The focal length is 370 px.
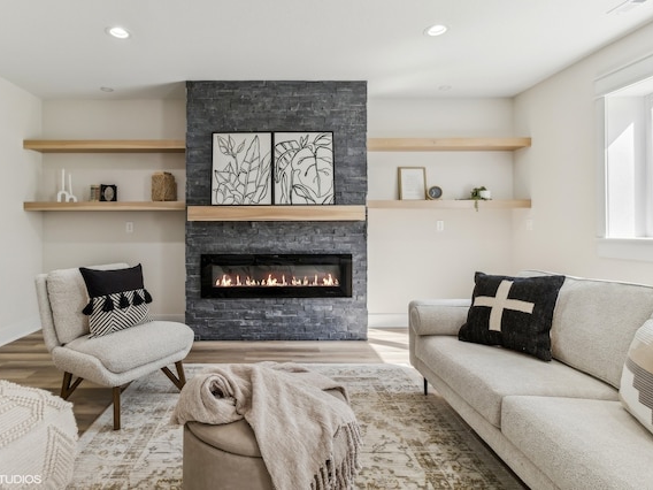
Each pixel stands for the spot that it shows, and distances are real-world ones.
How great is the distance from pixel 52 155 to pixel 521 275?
4.77 meters

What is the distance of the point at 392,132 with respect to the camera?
4173 millimetres

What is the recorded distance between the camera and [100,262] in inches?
161

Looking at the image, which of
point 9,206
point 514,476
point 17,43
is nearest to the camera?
point 514,476

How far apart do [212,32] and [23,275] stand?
3.15 metres

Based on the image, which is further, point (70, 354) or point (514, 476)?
point (70, 354)

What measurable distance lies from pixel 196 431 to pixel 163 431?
2.96 ft

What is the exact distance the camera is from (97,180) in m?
4.07

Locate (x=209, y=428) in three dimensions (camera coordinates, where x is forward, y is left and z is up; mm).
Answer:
(1263, 401, -629)

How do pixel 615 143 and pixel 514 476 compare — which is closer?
pixel 514 476

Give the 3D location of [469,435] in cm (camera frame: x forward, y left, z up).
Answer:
(201, -76, -101)

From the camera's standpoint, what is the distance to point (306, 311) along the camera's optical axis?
3.74 meters

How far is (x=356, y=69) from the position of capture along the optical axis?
11.2 ft

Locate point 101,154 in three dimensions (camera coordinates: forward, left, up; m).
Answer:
(4.06, 2.51, 1.00)

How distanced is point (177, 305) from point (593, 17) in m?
4.38

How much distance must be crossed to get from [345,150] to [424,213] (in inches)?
46.8

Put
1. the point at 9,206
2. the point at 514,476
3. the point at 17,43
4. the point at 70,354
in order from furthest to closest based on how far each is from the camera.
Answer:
the point at 9,206
the point at 17,43
the point at 70,354
the point at 514,476

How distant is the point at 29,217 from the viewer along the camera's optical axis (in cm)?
384

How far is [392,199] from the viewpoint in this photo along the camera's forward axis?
13.7 feet

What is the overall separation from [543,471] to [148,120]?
445cm

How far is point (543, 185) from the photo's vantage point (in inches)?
147

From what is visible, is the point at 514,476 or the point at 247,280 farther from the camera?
the point at 247,280

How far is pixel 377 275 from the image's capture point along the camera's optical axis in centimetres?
417
